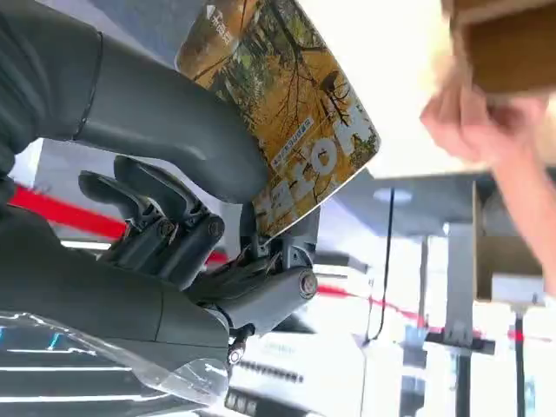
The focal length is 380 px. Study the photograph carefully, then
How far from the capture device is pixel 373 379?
190.32 inches

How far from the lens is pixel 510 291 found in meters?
2.101

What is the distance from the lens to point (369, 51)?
1.079 feet

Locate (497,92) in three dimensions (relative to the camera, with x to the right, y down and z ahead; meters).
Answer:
(0.084, -0.045, 0.145)

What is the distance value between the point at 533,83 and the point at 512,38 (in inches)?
0.82

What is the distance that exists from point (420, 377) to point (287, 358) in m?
1.690

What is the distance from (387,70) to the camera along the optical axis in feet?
1.145

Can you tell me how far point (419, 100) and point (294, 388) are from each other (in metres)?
5.166

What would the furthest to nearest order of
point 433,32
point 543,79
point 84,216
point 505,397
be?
point 505,397, point 84,216, point 433,32, point 543,79

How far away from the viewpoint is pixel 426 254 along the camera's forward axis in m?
3.951

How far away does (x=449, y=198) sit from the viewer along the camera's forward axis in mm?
2767

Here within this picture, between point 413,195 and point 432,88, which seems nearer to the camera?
point 432,88

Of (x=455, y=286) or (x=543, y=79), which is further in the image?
(x=455, y=286)

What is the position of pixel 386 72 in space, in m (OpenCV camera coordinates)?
(0.101, -0.127, 0.353)

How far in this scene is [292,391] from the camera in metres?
4.909

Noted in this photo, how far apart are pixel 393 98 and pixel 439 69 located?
60 mm

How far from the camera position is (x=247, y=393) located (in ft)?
16.723

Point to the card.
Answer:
(285,114)
